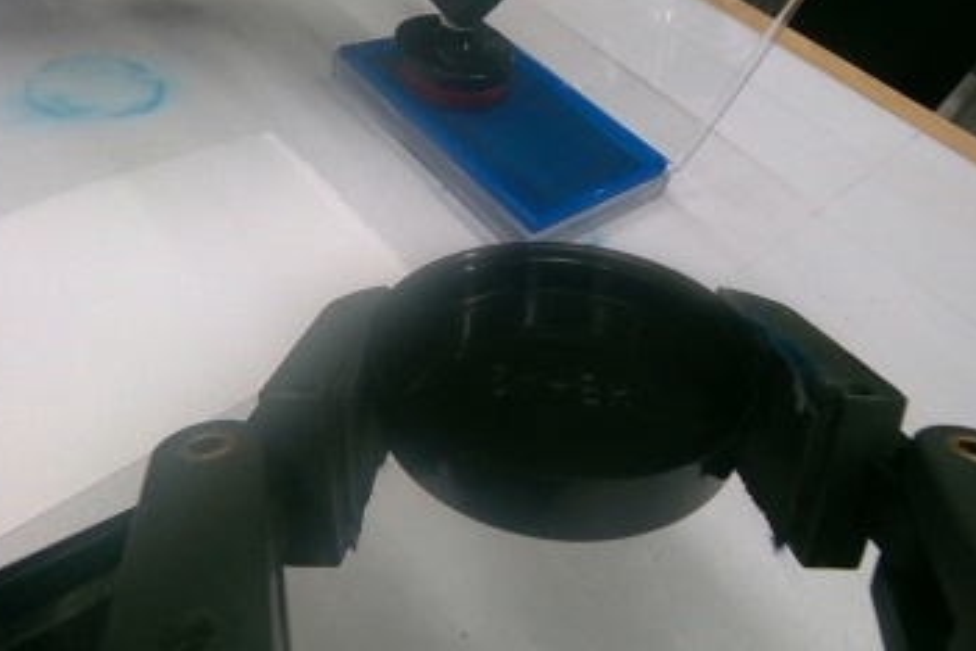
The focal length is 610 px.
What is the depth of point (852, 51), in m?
1.509
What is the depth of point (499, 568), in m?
0.155
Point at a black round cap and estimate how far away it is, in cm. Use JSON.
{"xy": [568, 374], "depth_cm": 10.8}
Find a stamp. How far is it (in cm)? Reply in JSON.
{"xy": [454, 51], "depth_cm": 25.1}
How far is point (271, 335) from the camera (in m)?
0.185
